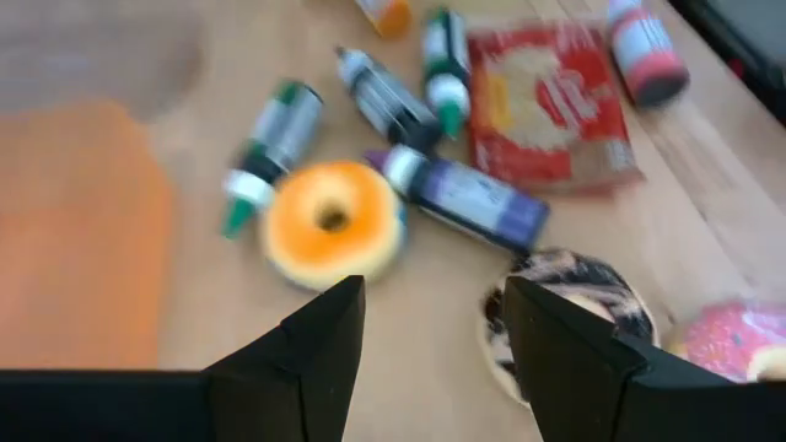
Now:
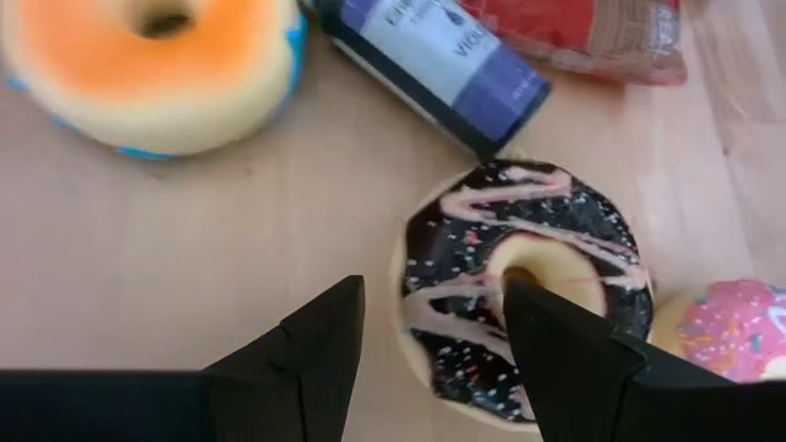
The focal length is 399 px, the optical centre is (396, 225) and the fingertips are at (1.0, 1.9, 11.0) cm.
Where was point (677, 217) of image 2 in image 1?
[676, 268]
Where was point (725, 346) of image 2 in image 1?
[714, 345]
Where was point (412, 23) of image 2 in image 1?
[463, 193]
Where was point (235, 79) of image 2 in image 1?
[375, 244]
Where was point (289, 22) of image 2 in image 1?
[396, 208]
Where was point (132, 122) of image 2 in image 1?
[326, 276]
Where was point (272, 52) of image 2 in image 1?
[390, 226]
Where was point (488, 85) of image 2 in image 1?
[512, 215]
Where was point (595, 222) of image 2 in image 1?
[594, 276]
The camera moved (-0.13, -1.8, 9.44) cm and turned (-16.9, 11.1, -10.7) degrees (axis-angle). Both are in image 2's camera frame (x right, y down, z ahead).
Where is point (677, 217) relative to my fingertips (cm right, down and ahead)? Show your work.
Same point in image 1: (676, 268)
Lens distortion: small
Corrected for the turn = (676, 268) rotated by (16.9, -11.1, 10.7) degrees = (572, 191)
Shift in x = 572 - 677 = -105 px
Pixels from centre = 572 - 396 = 176 px
Depth = (focal length · move right - pixels from centre · move ahead) / shift = (399 · (-0.13) - 176 · 9.44) / (-105) = (-51.87 - 1661.44) / (-105) = -1713.31 / (-105) = 16.3 cm
Right of the camera = (x - centre x) · depth / focal length = (677 - 396) · 16.3 / 399 = 11.5 cm
Down from the camera = (y - centre y) · depth / focal length = (217 - 225) · 16.3 / 399 = -0.3 cm
From the fingertips = (right, down, depth) - fingertips = (11.5, -0.3, 16.3) - (1.0, 1.9, 11.0) = (10.5, -2.2, 5.3) cm
Would the fingertips close on that exact spot? no
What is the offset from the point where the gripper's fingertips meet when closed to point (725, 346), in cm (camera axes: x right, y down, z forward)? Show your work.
Same point in image 1: (714, 345)
Lens distortion: small
Corrected for the turn = (714, 345) rotated by (16.9, -11.1, 10.7) degrees = (578, 259)
Shift in x = 578 - 725 = -147 px
Pixels from centre = 578 - 396 = 182 px
Depth = (focal length · move right - pixels from centre · move ahead) / shift = (399 · (-0.13) - 182 · 9.44) / (-147) = (-51.87 - 1718.08) / (-147) = -1769.95 / (-147) = 12.0 cm
Right of the camera = (x - centre x) · depth / focal length = (725 - 396) · 12.0 / 399 = 9.9 cm
Down from the camera = (y - centre y) · depth / focal length = (346 - 225) · 12.0 / 399 = 3.6 cm
From the fingertips = (right, down, depth) - fingertips = (9.9, 3.6, 12.0) - (1.0, 1.9, 11.0) = (8.9, 1.7, 1.0) cm
Would the fingertips close on that exact spot? no
